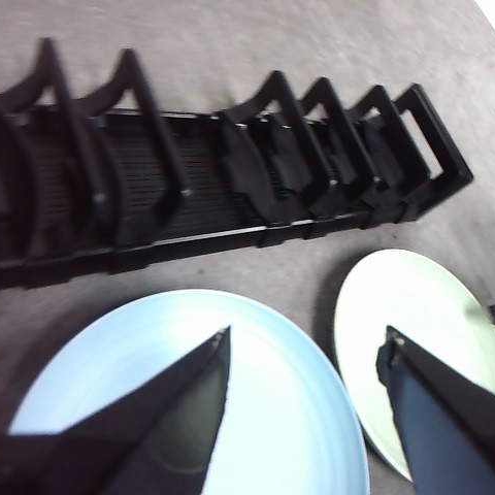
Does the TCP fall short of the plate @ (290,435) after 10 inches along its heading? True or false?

false

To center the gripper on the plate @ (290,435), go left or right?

left

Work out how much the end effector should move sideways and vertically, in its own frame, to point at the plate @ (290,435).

left by 0.5 inches and down by 5.9 inches

